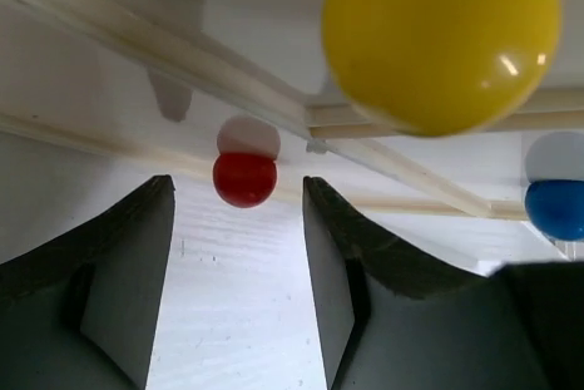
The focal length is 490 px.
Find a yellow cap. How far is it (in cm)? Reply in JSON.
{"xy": [441, 9], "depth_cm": 4.0}
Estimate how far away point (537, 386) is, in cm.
3.2
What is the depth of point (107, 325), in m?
0.08
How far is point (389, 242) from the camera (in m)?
0.09
